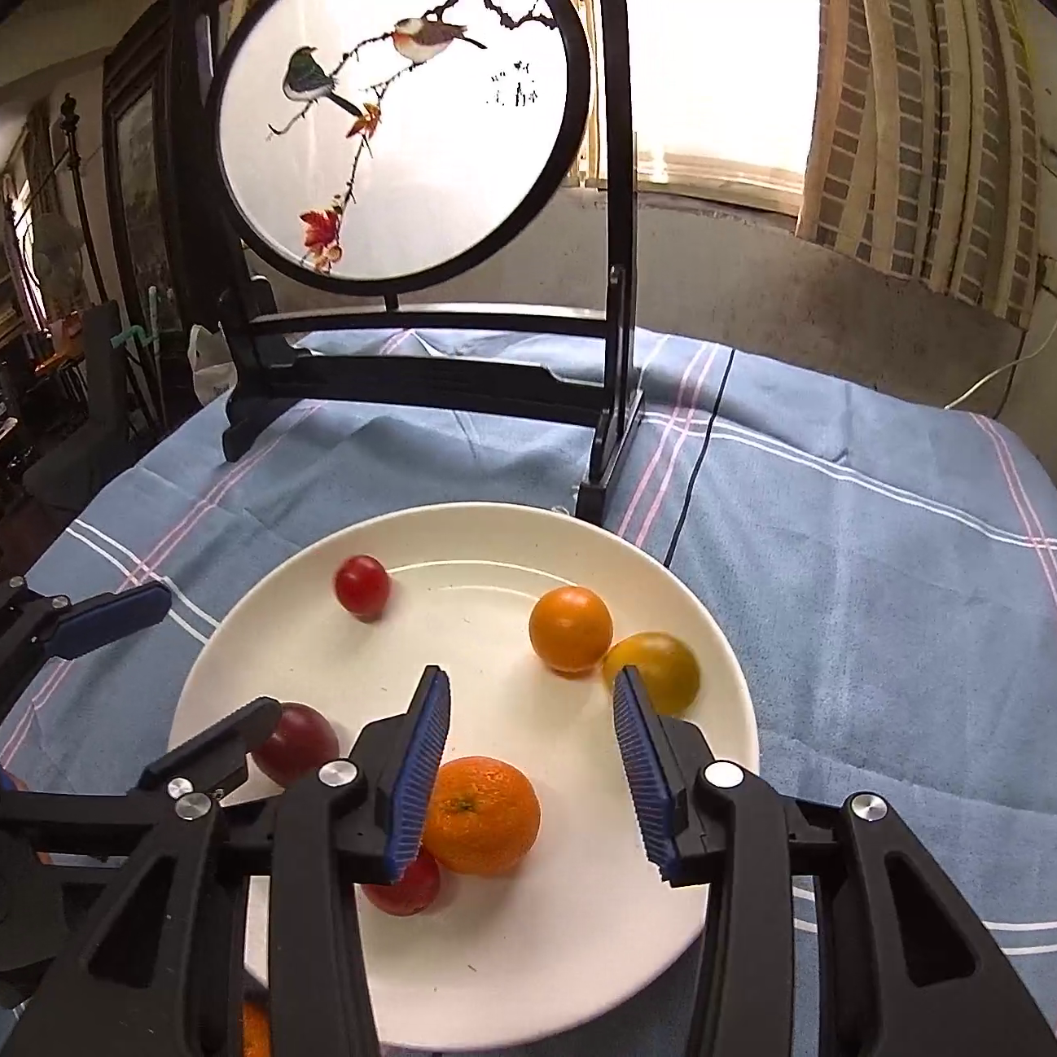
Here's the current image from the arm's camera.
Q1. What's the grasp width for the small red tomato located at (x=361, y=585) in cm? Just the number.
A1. 3.2

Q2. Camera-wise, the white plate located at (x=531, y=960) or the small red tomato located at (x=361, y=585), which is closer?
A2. white plate

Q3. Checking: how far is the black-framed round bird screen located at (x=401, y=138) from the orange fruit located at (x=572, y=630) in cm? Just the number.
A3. 31.9

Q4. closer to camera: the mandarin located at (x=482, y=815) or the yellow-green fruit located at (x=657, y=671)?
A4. mandarin

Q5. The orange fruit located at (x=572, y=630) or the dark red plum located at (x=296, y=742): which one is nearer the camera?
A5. dark red plum

